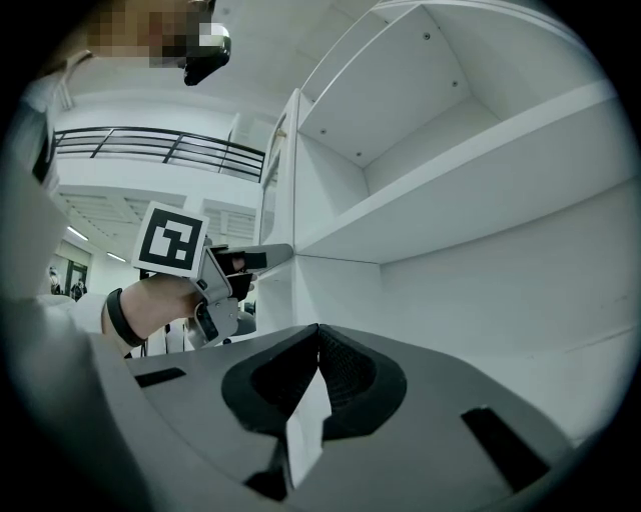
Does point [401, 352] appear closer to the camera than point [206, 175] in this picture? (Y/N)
Y

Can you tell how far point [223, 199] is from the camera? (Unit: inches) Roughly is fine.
66 in

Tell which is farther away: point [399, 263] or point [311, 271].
point [399, 263]

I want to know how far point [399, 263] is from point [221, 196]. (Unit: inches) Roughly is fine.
83 in

